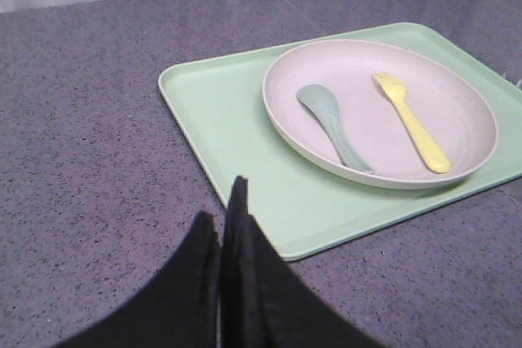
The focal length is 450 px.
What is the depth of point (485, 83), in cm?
52.8
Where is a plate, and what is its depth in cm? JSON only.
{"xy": [450, 106], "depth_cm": 47.0}
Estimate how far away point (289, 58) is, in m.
0.489
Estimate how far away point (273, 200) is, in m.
0.375
